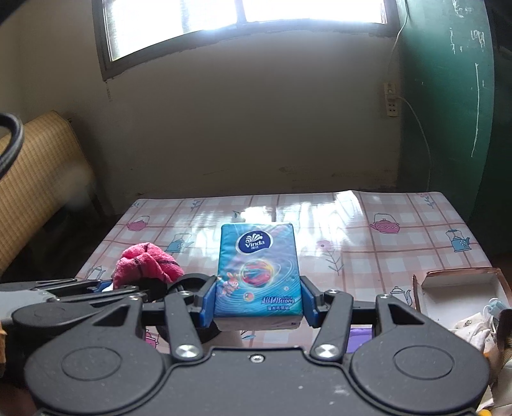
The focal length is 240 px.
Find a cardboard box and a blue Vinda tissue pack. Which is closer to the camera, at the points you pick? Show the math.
Cardboard box: at (450, 295), depth ≈ 25.8 cm
Blue Vinda tissue pack: at (258, 283), depth ≈ 11.7 cm
Depths: 11.7 < 25.8
Closer: blue Vinda tissue pack
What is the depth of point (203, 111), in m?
0.920
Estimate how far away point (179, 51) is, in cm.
75.7
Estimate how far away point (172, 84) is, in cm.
84.4
